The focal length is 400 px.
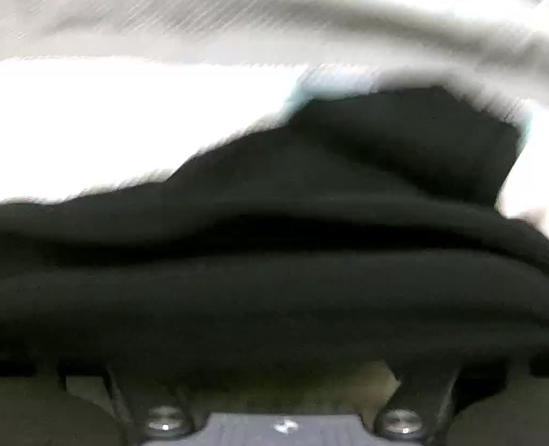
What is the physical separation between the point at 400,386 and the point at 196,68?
555 mm

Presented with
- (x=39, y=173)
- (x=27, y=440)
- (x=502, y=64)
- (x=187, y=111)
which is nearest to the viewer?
(x=27, y=440)

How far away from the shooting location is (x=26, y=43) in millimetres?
630

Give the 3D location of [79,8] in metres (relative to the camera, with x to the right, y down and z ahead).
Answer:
(-0.380, -0.410, 0.631)

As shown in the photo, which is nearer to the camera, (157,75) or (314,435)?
(314,435)

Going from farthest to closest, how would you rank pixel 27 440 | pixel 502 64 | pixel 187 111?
pixel 502 64 > pixel 187 111 > pixel 27 440

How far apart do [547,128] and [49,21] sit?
35.01 inches

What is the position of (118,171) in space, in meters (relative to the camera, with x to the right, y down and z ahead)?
(-0.149, -0.049, 0.363)

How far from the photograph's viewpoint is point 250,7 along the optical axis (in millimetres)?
585

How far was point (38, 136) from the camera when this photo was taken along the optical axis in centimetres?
40.6

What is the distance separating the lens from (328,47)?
0.581 metres

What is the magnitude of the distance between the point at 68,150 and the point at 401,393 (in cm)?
41.6

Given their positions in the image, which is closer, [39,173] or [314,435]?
[314,435]

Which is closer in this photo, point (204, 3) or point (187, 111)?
point (187, 111)

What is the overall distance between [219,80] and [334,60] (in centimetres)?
17.5

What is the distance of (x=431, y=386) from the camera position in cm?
6.6

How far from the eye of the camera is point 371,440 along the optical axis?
0.053 meters

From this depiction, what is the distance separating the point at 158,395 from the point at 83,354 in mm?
20

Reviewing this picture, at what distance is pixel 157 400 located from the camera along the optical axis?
0.207ft

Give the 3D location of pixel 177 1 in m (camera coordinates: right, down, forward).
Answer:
(-0.170, -0.379, 0.603)

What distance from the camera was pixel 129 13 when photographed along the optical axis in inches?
24.37

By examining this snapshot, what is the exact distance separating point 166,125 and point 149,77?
14.3 cm

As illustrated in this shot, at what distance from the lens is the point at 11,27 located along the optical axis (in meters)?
0.629
